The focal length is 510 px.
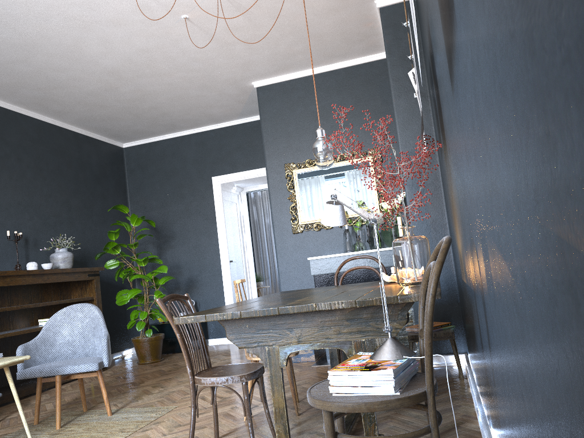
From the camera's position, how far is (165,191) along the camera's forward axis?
720cm

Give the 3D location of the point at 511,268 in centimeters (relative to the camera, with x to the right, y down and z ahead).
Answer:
(39, 7, 90)

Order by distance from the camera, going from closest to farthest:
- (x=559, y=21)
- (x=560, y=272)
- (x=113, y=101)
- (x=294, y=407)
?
(x=559, y=21)
(x=560, y=272)
(x=294, y=407)
(x=113, y=101)

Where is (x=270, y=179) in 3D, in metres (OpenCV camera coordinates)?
(-0.24, -0.52, 5.56)

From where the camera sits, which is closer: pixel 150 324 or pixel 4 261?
pixel 4 261

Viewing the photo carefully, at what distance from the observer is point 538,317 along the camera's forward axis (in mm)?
711

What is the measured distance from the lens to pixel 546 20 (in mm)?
457

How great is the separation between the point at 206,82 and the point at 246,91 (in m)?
0.57

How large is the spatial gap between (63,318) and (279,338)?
233 centimetres

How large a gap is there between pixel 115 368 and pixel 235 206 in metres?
2.91

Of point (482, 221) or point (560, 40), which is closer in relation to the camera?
point (560, 40)

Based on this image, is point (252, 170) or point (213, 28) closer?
point (213, 28)

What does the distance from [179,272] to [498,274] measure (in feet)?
20.7

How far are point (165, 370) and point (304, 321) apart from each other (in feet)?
11.4

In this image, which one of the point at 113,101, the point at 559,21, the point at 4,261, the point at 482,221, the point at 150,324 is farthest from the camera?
the point at 150,324

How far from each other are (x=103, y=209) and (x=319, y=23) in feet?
12.9

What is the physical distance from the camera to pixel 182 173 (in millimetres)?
7137

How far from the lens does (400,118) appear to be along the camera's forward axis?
4.12 m

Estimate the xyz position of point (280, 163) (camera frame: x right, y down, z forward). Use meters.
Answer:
(-0.13, -0.69, 5.55)

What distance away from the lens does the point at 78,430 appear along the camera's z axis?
10.7ft

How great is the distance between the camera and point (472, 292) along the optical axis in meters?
2.17

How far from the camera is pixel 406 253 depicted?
2.41 metres

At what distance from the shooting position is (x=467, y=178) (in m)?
1.56
